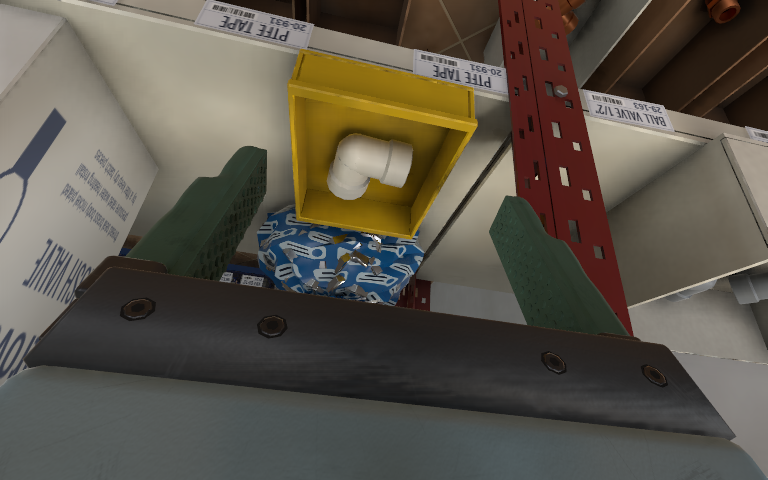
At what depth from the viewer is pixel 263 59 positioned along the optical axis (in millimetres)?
244

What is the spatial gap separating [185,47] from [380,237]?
0.23m

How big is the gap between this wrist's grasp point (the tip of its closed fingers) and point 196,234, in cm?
7.9

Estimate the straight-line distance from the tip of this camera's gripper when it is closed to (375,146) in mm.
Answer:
136

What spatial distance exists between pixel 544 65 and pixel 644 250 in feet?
0.60

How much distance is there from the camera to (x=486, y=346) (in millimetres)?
65

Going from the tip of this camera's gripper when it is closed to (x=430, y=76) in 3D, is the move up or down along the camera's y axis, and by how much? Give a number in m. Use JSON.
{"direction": "up", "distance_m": 0.094}

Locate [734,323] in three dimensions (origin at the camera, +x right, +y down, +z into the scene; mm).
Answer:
(474, 113, 483)

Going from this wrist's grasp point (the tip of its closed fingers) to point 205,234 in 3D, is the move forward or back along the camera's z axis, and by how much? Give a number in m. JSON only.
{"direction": "back", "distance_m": 0.059}

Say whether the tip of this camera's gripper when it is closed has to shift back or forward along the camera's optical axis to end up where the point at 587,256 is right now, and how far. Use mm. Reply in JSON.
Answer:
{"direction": "forward", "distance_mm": 52}

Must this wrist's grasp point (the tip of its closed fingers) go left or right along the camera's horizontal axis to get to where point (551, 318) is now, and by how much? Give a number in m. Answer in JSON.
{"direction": "right", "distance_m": 0.049}

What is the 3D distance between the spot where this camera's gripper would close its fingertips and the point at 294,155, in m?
0.14

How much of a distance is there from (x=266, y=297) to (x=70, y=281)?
29.9cm

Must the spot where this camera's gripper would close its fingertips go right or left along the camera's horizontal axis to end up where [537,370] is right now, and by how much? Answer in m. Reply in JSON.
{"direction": "right", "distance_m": 0.026}

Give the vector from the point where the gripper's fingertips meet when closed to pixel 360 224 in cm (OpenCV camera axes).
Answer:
(-2.5, 0.4, 21.1)

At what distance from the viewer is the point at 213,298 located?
2.40 inches

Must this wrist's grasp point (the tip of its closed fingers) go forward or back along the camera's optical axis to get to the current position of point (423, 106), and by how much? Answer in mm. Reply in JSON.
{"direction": "forward", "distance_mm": 79}

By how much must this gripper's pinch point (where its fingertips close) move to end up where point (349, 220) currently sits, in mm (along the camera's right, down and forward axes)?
(-36, 0, 211)

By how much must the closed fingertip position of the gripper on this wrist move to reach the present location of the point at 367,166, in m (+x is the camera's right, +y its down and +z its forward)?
(-0.014, -0.037, 0.126)

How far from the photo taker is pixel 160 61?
25.3cm
